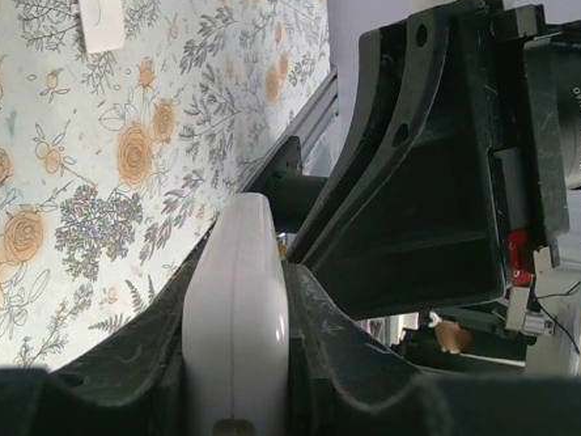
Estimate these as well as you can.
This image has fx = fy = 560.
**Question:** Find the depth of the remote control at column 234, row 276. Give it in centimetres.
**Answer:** Roughly 8.9 centimetres.

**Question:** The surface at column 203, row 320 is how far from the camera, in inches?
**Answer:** Roughly 3.3 inches.

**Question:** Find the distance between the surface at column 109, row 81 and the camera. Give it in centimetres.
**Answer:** Roughly 33.1 centimetres.

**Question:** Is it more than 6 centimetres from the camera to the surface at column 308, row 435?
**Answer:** Yes.

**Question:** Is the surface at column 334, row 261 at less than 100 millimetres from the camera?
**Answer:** No.

